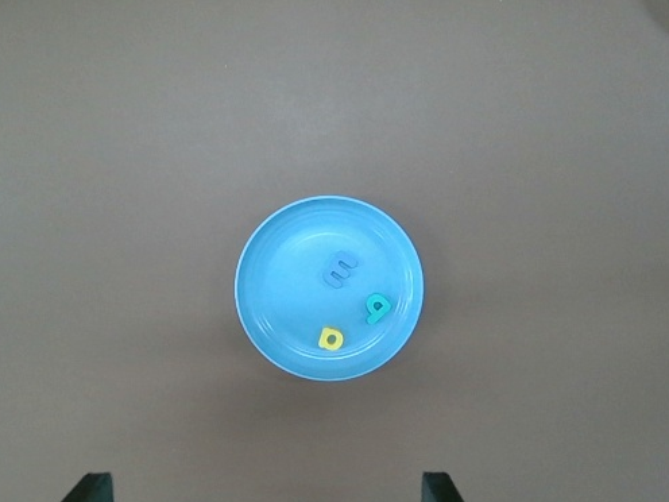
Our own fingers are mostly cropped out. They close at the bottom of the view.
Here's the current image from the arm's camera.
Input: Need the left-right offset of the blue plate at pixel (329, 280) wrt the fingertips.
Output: 1.5 in right
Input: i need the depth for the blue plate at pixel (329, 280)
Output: around 22.2 in
